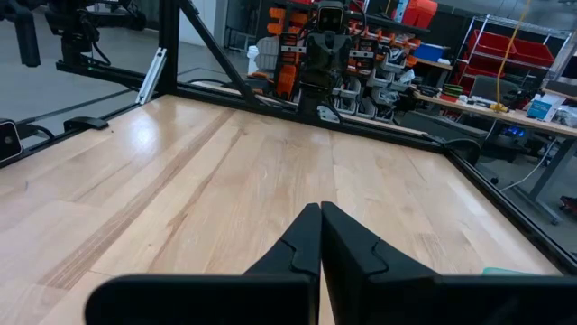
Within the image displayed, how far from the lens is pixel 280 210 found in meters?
0.387

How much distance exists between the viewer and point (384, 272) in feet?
0.192

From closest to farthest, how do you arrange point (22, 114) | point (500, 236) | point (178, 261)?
point (178, 261), point (500, 236), point (22, 114)

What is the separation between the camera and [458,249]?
1.278ft

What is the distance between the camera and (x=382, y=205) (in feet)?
1.491

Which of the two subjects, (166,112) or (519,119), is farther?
(519,119)

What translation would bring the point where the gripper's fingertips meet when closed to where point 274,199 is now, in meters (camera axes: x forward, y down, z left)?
(0.297, 0.031, 0.032)

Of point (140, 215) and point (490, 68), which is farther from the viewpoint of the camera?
point (490, 68)

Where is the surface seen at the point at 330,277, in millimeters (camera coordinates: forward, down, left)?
(86, 33, -12)

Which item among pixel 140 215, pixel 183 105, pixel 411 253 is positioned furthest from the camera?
pixel 183 105

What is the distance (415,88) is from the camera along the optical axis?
7.564ft

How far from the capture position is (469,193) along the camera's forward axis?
0.560 m

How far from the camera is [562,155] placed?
251.5 cm

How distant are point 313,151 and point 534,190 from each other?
3.047 m

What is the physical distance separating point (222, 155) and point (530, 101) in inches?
118.40

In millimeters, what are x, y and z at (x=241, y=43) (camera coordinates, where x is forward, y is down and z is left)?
(4819, -1989, 806)

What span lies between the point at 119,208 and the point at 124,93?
519 millimetres

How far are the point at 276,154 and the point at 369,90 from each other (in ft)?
6.735

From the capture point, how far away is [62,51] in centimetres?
70.4

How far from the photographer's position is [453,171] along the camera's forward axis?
655 mm

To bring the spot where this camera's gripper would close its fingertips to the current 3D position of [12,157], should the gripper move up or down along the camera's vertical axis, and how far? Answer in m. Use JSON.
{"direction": "up", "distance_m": 0.027}

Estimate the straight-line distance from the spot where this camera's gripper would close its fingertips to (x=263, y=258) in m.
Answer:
0.048

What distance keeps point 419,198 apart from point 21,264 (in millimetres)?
519

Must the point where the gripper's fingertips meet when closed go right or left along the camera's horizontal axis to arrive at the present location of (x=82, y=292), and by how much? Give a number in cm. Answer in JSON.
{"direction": "left", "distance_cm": 17.7}

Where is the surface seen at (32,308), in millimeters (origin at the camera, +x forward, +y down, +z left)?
(214, 106, 189)

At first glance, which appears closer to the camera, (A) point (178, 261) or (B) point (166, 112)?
(A) point (178, 261)

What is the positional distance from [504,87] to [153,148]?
2.951 m
